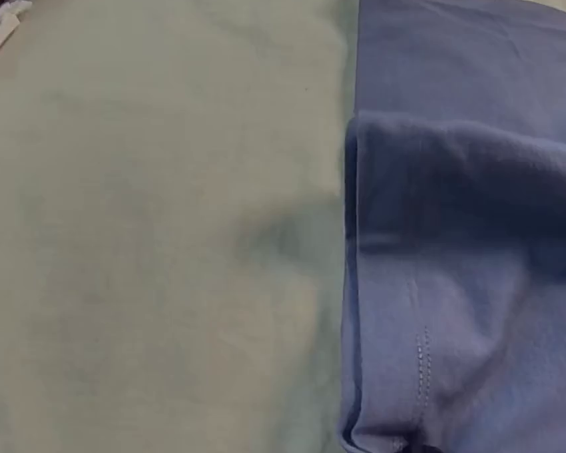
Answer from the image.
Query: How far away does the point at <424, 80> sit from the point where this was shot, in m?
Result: The camera is 0.183 metres from the point at <424, 80>.
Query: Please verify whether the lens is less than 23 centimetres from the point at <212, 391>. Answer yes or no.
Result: Yes
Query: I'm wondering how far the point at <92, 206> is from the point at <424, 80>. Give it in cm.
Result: Somewhere around 17.8 centimetres.
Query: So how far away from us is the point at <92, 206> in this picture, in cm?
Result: Estimated at 17.9 centimetres.
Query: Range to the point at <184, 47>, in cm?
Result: Estimated at 23.3 centimetres.
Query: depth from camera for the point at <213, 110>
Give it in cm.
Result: Its depth is about 19.4 centimetres.
